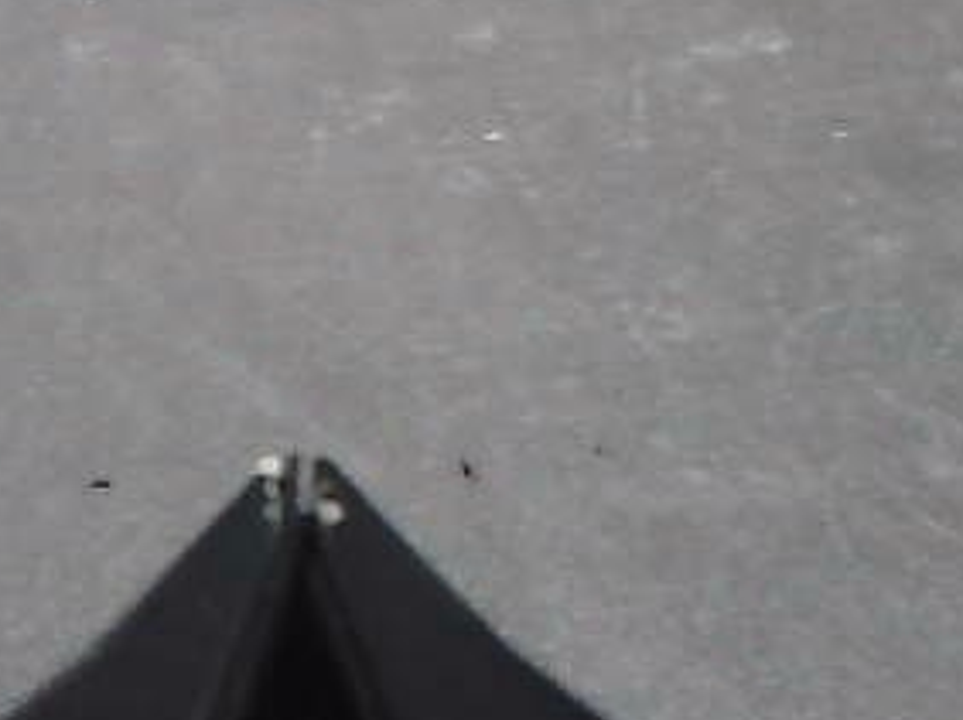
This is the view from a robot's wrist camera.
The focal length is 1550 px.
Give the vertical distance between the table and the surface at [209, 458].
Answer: 0.0 inches
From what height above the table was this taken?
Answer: 8.4 inches
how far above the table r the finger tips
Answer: 4.7 inches
